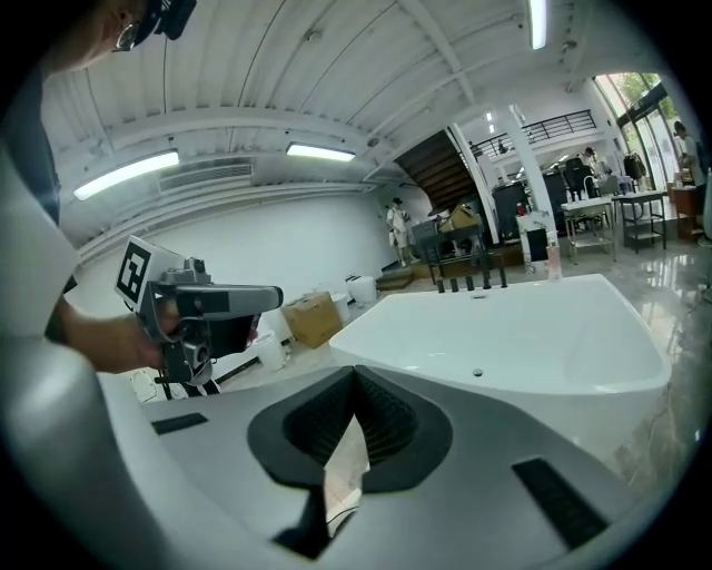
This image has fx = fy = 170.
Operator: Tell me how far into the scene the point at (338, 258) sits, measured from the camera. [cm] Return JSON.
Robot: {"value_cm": 389.1}
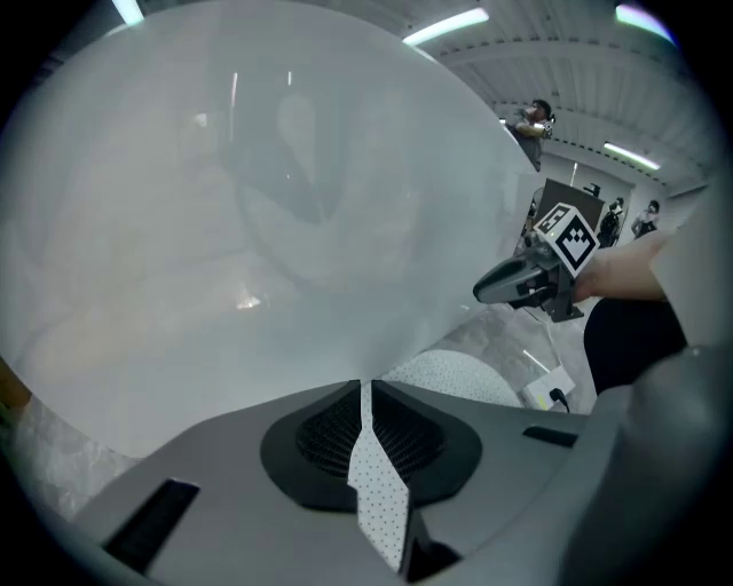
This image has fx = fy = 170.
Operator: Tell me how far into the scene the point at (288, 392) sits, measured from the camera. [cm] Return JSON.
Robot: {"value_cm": 30.1}
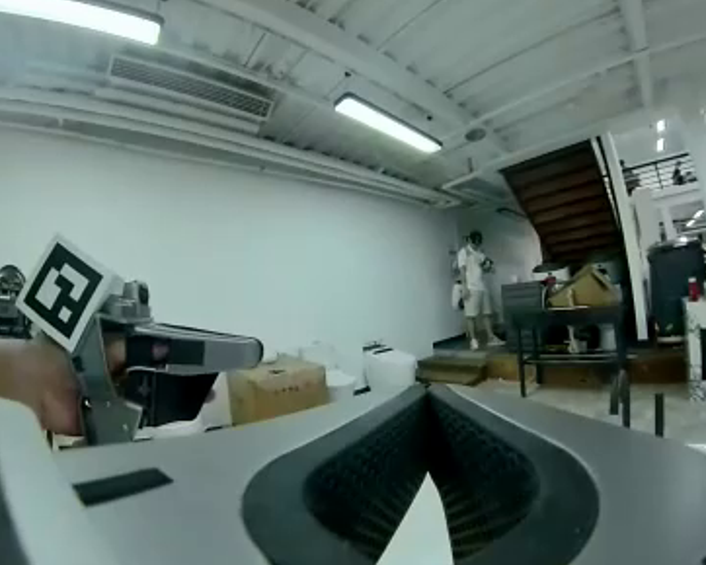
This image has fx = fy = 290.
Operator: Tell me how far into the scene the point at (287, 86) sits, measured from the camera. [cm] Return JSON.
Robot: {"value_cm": 209.0}
